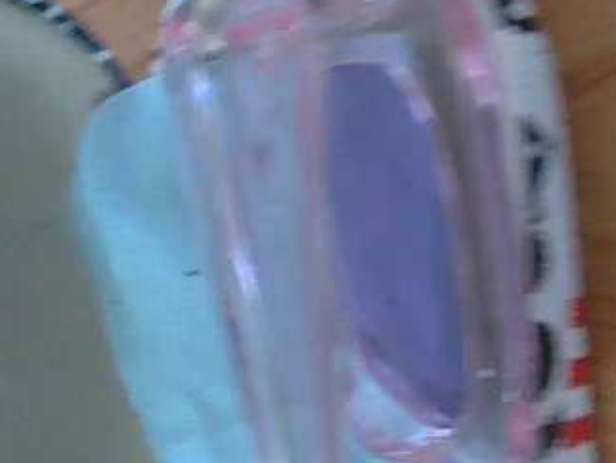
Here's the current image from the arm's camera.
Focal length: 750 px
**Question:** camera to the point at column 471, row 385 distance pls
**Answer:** That's 9.3 centimetres.

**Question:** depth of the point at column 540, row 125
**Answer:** That's 8.2 centimetres.

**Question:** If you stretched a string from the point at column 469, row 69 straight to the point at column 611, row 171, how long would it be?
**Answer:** It's about 2.5 centimetres.

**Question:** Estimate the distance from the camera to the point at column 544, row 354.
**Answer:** 8.6 centimetres.

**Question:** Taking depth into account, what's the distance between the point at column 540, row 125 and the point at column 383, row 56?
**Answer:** That's roughly 2.1 centimetres.

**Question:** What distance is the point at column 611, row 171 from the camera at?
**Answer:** 9.2 centimetres.

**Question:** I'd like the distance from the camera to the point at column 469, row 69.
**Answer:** 8.3 centimetres from the camera.

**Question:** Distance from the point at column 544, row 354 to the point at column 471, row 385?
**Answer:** 1.1 centimetres or so.

